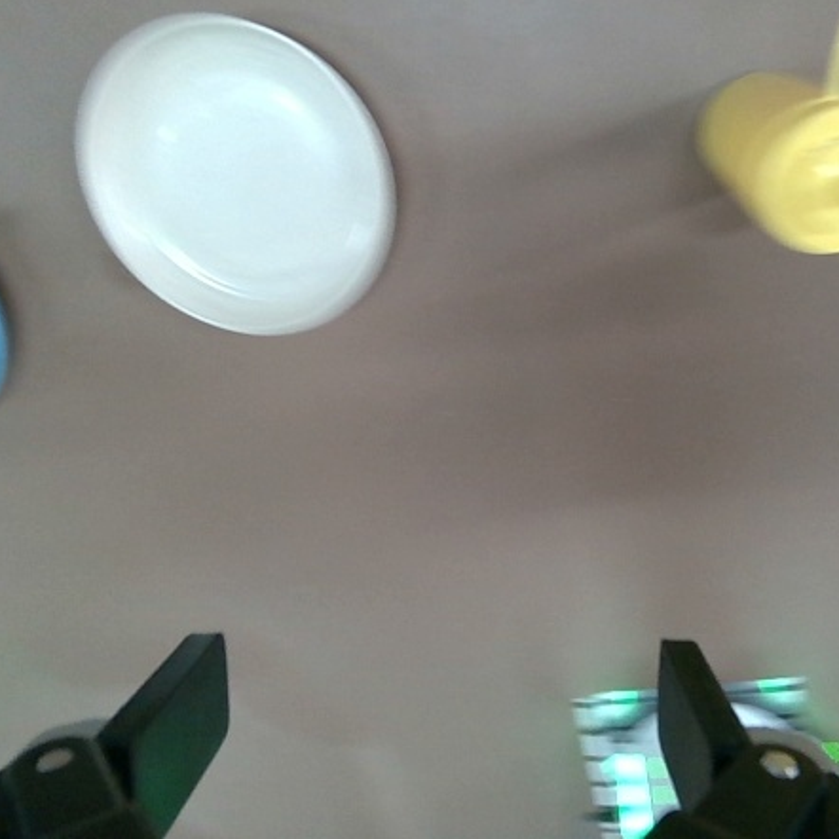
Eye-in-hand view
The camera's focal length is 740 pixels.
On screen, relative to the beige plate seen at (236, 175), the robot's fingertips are lower.
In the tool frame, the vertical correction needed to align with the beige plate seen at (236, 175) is 6.3 inches up.
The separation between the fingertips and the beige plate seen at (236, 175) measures 16.1 inches.
